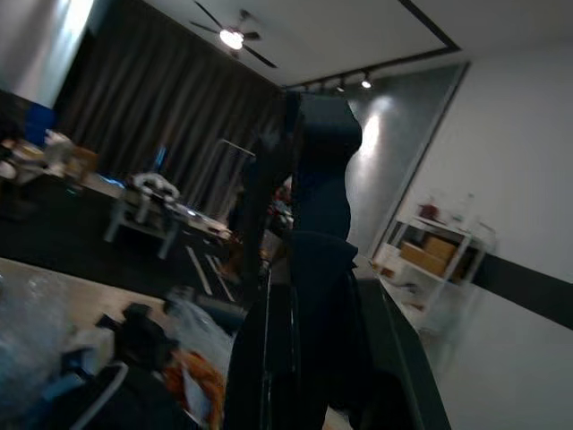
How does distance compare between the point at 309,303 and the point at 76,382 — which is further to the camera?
the point at 76,382

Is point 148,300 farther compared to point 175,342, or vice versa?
point 148,300

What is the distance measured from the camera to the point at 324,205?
10.2 centimetres

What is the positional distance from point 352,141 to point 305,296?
0.182ft

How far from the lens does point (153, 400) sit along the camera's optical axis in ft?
1.146

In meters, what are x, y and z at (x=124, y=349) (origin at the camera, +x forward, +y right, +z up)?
(0.490, -0.221, -0.188)

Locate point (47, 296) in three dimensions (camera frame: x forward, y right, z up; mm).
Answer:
(397, -264, -94)

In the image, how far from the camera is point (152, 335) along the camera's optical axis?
49.7cm

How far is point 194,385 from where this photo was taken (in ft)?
1.401

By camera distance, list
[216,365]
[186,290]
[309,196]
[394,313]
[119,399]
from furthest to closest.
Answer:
[186,290], [216,365], [119,399], [309,196], [394,313]

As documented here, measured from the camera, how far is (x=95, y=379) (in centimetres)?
35.4

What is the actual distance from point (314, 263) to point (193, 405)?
38.8 cm

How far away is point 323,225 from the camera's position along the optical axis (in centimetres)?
10.0

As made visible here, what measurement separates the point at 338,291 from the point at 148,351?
1.566 feet

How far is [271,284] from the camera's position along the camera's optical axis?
7.8 centimetres

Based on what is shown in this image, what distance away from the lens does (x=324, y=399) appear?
0.077 meters

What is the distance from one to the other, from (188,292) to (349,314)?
642mm

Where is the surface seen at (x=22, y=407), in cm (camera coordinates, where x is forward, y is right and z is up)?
(32.6, -23.7, -17.5)

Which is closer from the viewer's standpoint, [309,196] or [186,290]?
[309,196]

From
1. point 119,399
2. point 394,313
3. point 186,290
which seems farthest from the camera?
point 186,290

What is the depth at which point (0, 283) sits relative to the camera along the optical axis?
1.329ft

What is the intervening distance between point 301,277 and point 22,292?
42.4 centimetres

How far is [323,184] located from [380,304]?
1.64 inches
